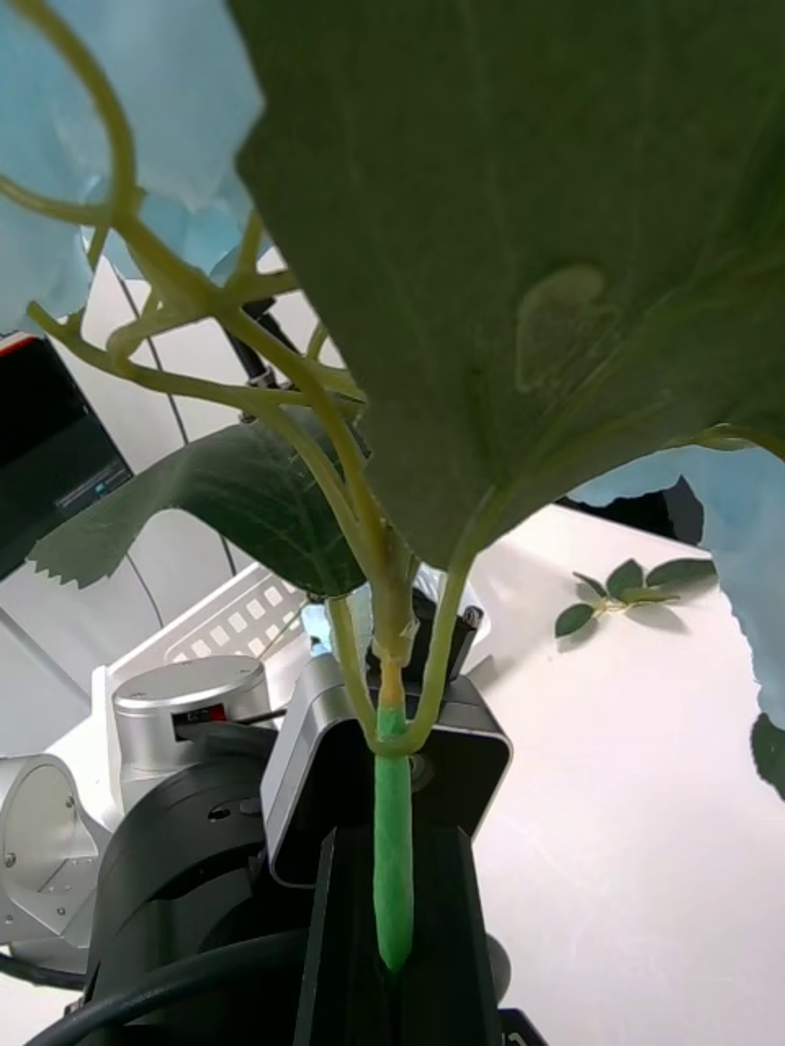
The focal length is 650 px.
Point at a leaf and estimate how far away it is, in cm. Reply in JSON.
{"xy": [573, 618], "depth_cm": 57.4}
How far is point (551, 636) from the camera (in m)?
0.585
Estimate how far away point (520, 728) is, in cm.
51.7
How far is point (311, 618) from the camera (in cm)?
56.1
